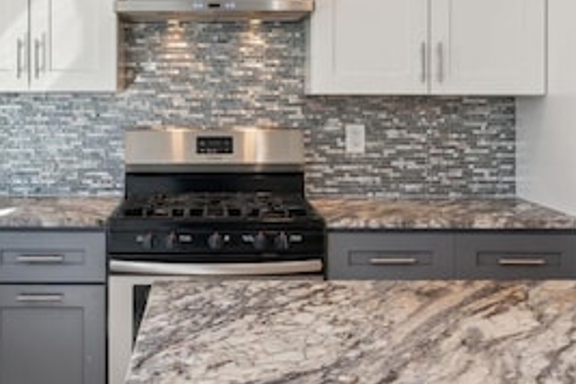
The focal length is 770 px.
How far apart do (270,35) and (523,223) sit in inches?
48.7

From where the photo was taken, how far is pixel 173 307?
1.50m

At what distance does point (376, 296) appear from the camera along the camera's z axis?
1.58m

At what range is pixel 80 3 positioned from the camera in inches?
111

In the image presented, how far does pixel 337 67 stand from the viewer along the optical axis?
9.65ft

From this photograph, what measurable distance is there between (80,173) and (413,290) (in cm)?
192

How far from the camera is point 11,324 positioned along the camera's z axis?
8.82 ft

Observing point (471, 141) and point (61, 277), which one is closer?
point (61, 277)

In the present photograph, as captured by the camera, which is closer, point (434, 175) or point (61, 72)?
point (61, 72)

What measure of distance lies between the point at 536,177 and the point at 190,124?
1406mm

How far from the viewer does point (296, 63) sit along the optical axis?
10.6 ft

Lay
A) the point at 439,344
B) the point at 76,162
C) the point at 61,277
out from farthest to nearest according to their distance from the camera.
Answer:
1. the point at 76,162
2. the point at 61,277
3. the point at 439,344

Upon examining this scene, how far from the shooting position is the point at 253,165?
3.21 metres

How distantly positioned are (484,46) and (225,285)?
1.75 meters

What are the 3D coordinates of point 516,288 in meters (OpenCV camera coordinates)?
(0.47, 0.19, 1.68)

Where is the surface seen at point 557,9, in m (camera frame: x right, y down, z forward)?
(0.99, -0.68, 2.86)

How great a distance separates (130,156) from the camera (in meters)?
3.14

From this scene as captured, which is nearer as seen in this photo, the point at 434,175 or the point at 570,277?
the point at 570,277

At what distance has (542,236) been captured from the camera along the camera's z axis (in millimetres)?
2804

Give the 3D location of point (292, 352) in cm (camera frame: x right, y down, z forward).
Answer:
(0, 25, 125)

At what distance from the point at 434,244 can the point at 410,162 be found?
0.60 metres

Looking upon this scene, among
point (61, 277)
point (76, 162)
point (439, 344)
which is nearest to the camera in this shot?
point (439, 344)

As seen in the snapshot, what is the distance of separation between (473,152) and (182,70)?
128 cm
